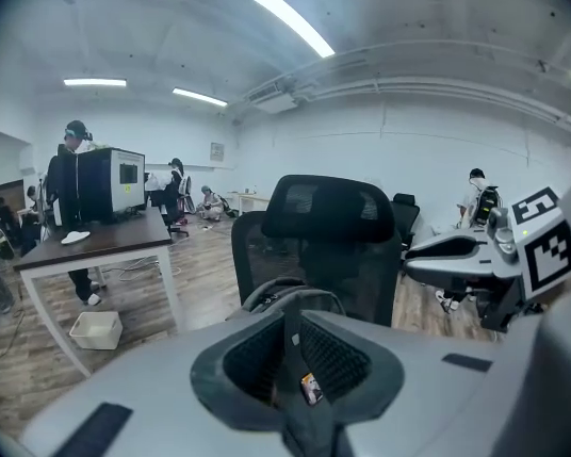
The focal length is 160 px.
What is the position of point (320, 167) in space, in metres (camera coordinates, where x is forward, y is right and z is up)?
(3.082, 0.692, 1.234)

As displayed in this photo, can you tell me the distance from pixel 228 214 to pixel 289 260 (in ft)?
14.470

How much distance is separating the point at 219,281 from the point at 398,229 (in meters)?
2.497

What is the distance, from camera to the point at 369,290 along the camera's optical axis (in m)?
0.426

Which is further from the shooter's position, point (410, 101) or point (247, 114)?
point (247, 114)

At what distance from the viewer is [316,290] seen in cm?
33.5

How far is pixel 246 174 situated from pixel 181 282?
3.939 metres

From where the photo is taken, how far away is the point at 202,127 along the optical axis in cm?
399.9

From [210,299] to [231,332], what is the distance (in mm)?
1556

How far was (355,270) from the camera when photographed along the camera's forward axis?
1.413ft

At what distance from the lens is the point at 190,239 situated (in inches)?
106.43

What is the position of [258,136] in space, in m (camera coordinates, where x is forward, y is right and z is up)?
(4.247, -0.801, 2.641)

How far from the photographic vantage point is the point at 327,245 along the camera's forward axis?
43.4cm

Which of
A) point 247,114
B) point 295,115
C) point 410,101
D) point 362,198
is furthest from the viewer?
point 247,114

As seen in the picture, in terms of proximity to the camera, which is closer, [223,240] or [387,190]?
[387,190]

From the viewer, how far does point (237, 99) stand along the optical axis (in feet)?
10.784

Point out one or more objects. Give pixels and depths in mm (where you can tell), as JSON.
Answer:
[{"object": "table", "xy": [93, 245]}, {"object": "white bin", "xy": [95, 328]}, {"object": "black mesh chair", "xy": [332, 227]}, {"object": "dark bag", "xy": [278, 296], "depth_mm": 299}]

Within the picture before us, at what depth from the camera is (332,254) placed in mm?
434
